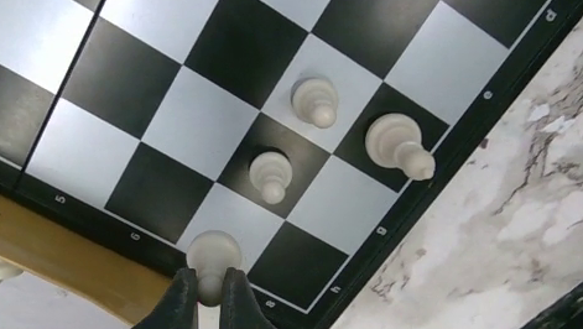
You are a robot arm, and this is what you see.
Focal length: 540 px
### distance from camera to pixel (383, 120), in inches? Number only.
7.7

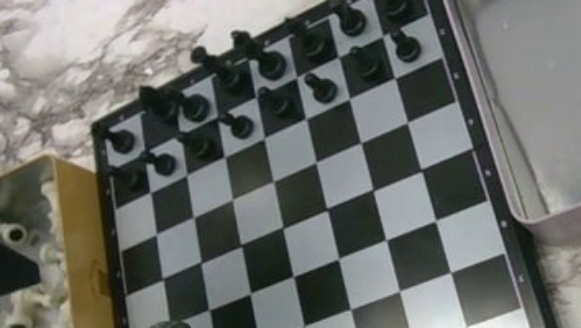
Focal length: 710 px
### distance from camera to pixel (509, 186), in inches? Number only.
14.4

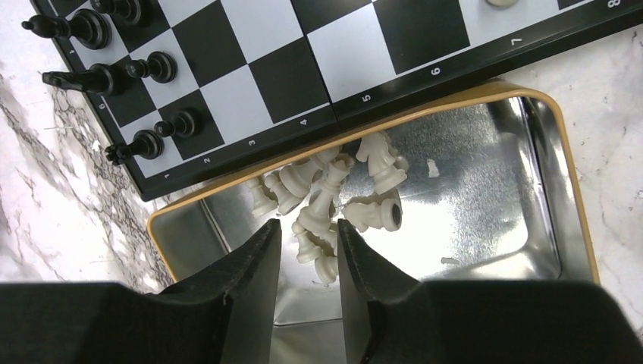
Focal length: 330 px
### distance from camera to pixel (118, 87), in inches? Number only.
7.2

